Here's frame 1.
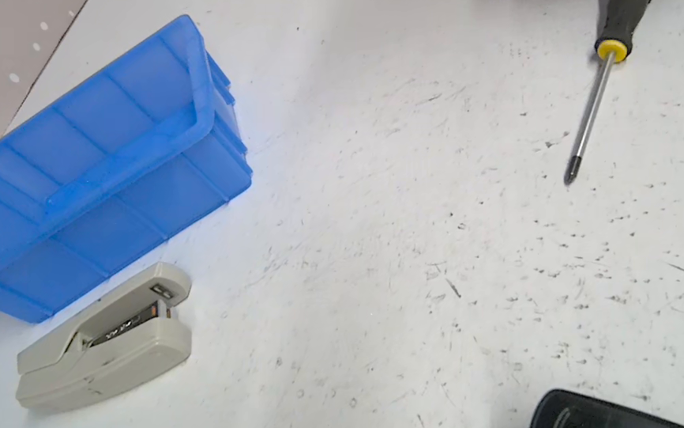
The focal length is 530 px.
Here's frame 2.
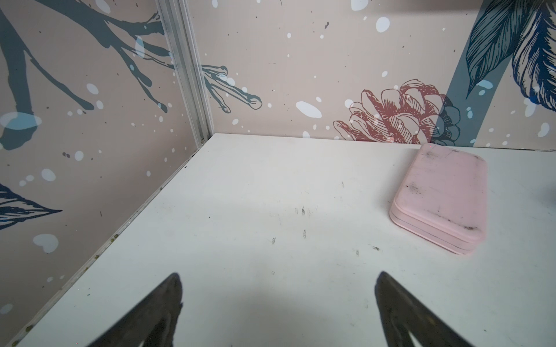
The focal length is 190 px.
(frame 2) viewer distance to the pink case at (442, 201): 24.1 cm
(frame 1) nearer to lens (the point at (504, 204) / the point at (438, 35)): the point at (504, 204)
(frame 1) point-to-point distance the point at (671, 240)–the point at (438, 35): 19.4 cm
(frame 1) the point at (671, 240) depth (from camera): 21.4 cm
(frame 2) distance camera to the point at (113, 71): 29.8 cm
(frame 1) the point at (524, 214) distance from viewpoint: 25.2 cm
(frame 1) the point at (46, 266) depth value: 34.4 cm
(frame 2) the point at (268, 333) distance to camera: 16.9 cm
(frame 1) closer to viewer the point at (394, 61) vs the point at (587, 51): the point at (587, 51)
